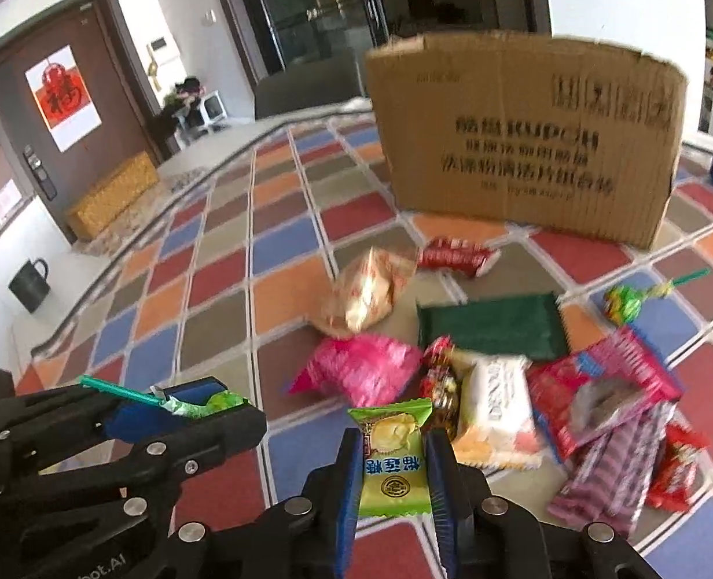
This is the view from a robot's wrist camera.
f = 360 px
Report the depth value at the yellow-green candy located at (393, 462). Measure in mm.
It's roughly 105 millimetres from the lens.
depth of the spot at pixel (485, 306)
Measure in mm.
Somewhere near 207 millimetres.
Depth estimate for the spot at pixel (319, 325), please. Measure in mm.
It's 215 millimetres away.
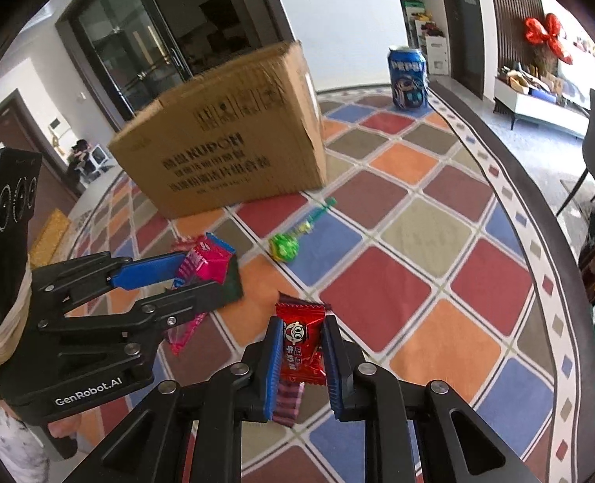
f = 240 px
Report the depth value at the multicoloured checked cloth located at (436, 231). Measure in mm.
It's roughly 189 millimetres from the lens.
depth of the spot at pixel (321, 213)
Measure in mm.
Somewhere near 240 millimetres.
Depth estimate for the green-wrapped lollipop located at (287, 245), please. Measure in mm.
It's 202 millimetres away.
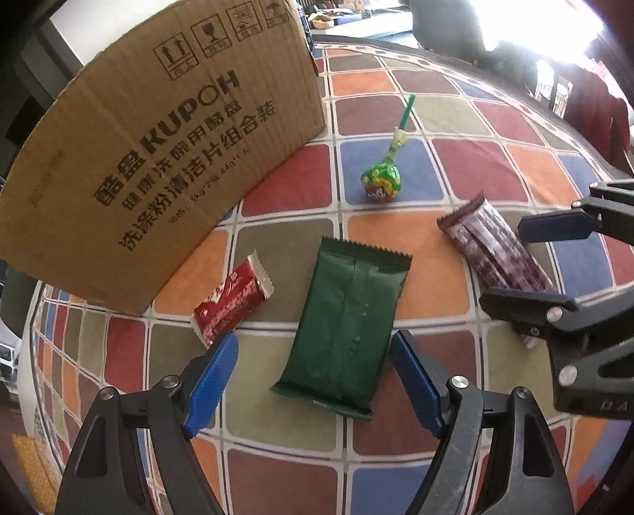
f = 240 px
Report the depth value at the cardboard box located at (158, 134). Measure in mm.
It's roughly 93 millimetres from the lens.
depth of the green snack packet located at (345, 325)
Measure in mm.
Somewhere near 117 millimetres.
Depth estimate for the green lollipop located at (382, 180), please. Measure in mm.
It's 131 millimetres away.
